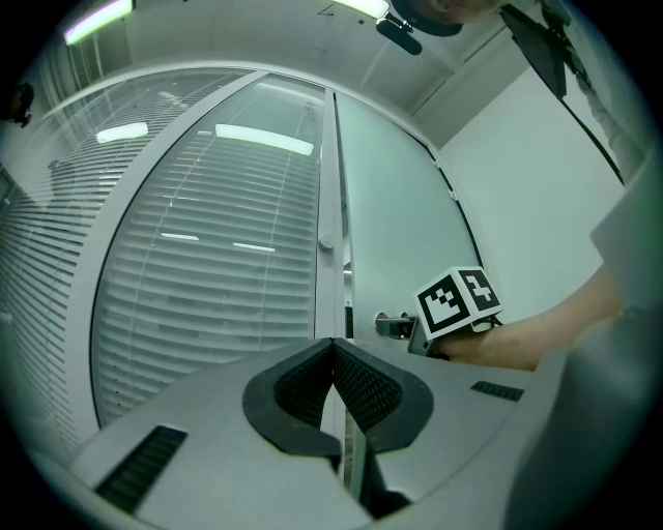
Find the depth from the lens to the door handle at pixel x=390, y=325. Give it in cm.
Somewhere near 24.1 centimeters.
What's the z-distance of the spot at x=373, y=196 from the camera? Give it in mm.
Estimated at 437 millimeters.
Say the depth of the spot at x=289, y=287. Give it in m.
Around 0.248 meters.
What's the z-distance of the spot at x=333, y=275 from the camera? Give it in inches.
Around 10.8 inches.
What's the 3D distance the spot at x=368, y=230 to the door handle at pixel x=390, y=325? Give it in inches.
Close to 9.2 inches.
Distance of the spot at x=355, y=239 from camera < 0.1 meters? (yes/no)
no
